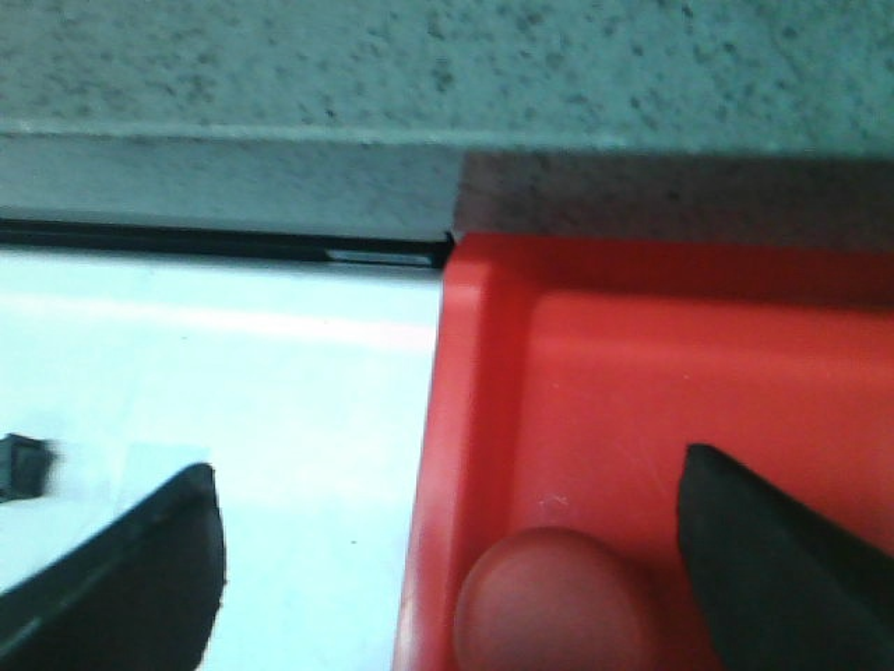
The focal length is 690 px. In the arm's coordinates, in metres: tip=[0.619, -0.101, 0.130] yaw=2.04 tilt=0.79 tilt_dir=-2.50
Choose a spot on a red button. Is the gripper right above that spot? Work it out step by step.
Red button: at (559, 604)
Where the gripper would land: (483, 528)
Error right in the image ≈ 0.014 m
Error up in the image ≈ -0.014 m
Image right, in the arm's axes = (cos(yaw), sin(yaw)) = (cos(2.04), sin(2.04)) = (-0.452, 0.892)
Image up, in the arm's axes = (-sin(yaw), cos(yaw)) = (-0.892, -0.452)
Move = error right * image right + error up * image up = 0.014 * (-0.452, 0.892) + (-0.014) * (-0.892, -0.452) = (0.006, 0.019) m
New position = tip + move = (0.619, -0.101) + (0.006, 0.019) = (0.625, -0.082) m
Distance to move = sqrt(0.006^2 + 0.019^2) = 0.01992 m
Lined up (within 0.02 m)? 0.01992 < 0.02, so yes
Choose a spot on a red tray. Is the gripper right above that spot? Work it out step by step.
Red tray: at (657, 350)
Where the gripper would land: (483, 528)
Error right in the image ≈ 0.048 m
Error up in the image ≈ 0.061 m
Image right, in the arm's axes = (cos(yaw), sin(yaw)) = (cos(2.04), sin(2.04)) = (-0.452, 0.892)
Image up, in the arm's axes = (-sin(yaw), cos(yaw)) = (-0.892, -0.452)
Move = error right * image right + error up * image up = 0.048 * (-0.452, 0.892) + 0.061 * (-0.892, -0.452) = (-0.076, 0.015) m
New position = tip + move = (0.619, -0.101) + (-0.076, 0.015) = (0.543, -0.086) m
Distance to move = sqrt((-0.076)^2 + 0.015^2) = 0.077 m
Lined up (within 0.02 m)? 0.077 >= 0.02, so no
